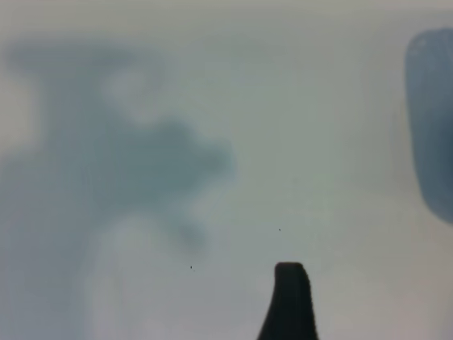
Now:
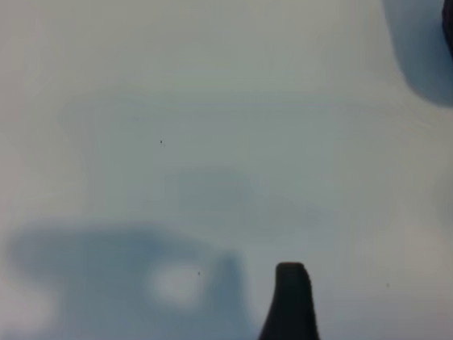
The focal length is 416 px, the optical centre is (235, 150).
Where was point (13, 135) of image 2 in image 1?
[52, 258]
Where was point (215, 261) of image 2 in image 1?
out of view
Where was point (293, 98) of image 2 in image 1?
[312, 215]
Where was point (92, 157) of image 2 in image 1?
[126, 282]
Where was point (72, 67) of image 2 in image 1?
[100, 179]
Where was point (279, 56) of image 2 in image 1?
[299, 164]
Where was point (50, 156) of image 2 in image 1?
[88, 280]
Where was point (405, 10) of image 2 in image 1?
[430, 104]
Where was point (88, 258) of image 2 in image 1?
out of view
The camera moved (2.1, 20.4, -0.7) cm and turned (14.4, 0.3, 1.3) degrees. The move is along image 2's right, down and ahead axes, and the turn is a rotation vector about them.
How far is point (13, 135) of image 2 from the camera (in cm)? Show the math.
In image 1: (52, 258)
Lens distortion: small
Without the rotation = (52, 258) rotated by (-14.4, -0.3, -1.3) degrees = (34, 385)
Shift in y = 385 - 135 = 250 px
Pixels from centre = 385 - 150 = 235 px
Depth = (focal length * move down - pixels from centre * move ahead) / shift = (416 * 20.4 - 235 * (-0.7)) / 250 = (8486.4 - (-164.5)) / 250 = 8650.9 / 250 = 34.6 cm
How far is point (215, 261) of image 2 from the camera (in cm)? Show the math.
In image 1: out of view, so can't triangulate
Depth by eye ≈ 30.7 cm
